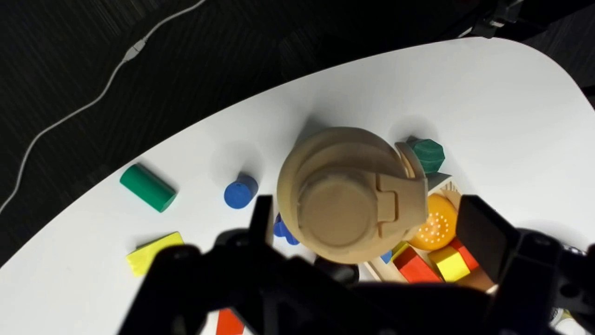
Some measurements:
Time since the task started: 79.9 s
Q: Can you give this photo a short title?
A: Tabletop objects from above
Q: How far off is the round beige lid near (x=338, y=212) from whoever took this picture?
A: 157mm
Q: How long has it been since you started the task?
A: It has been 79.9 seconds since I started the task.
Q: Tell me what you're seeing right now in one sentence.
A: I'm looking down at a white table with a beige capped container in the middle, colourful blocks and other small objects around it, and a dark floor beyond the edge.
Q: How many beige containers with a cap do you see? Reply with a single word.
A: One
